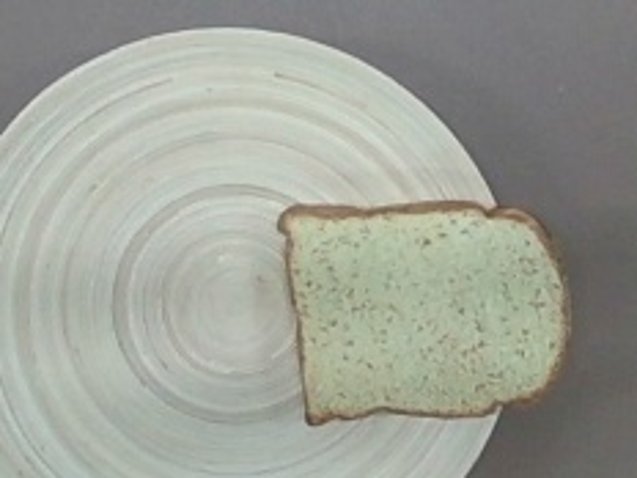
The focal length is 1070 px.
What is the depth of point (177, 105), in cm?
55.0
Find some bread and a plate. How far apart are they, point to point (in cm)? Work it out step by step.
Bread: pixel (432, 309), depth: about 53.7 cm
Plate: pixel (116, 298), depth: about 57.3 cm
Offset in the image plane: about 16.6 cm
Depth offset = 57.3 - 53.7 = 3.6 cm
Total distance = sqrt(offset in the image plane^2 + depth offset^2) = sqrt(16.6^2 + 3.6^2) = 17.0 cm
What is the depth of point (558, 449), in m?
0.595
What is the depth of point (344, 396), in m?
0.556
